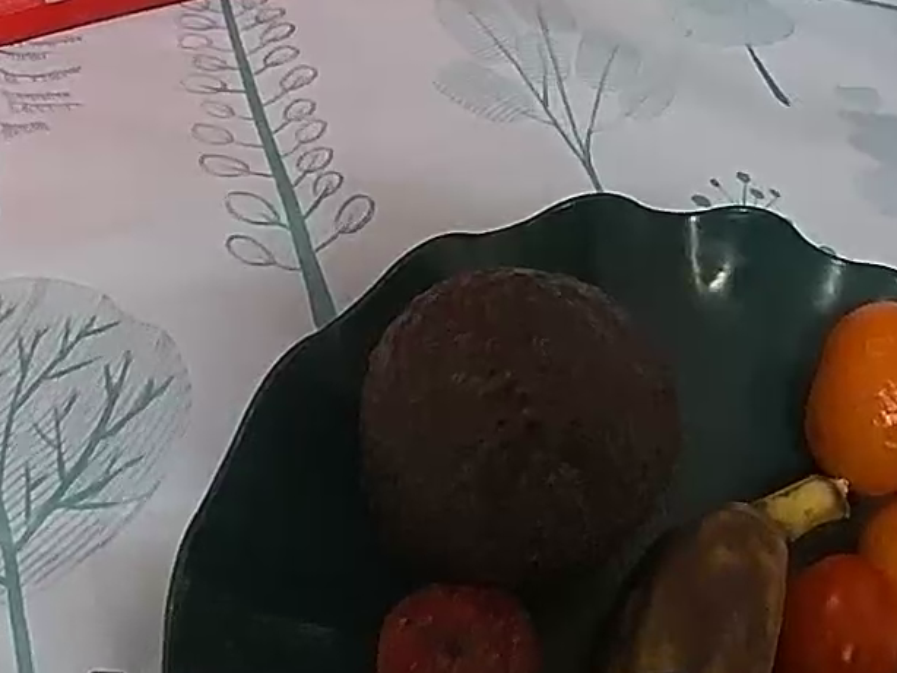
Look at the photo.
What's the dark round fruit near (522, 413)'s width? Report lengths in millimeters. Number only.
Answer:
61
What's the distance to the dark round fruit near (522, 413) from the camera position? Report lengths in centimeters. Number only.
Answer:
15.4
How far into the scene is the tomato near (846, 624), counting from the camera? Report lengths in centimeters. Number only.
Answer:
16.5
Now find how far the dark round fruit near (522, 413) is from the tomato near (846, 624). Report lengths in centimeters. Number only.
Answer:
8.3
